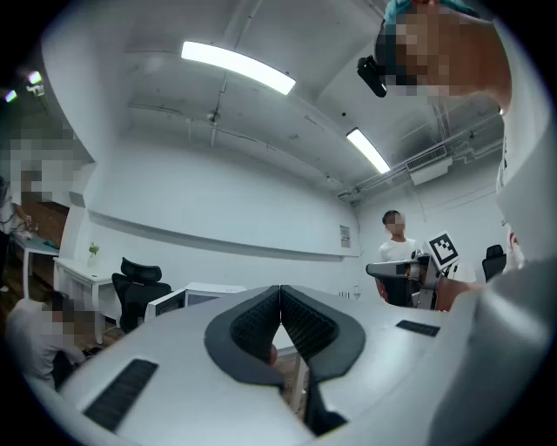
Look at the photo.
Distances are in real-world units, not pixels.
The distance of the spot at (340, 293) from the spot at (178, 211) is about 3.5m.
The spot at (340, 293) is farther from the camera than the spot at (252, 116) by 0.9m.
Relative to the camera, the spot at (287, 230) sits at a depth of 2.3m.
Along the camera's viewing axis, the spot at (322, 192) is 3.0m out.
